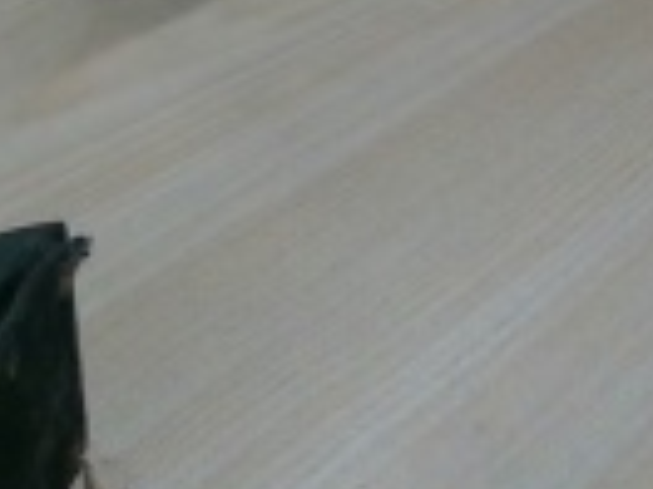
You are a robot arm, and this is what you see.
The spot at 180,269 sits 20.2 cm from the camera.
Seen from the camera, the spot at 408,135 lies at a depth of 23.0 cm.
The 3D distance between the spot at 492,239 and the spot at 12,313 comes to 13.8 cm.
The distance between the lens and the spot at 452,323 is 19.7 cm.
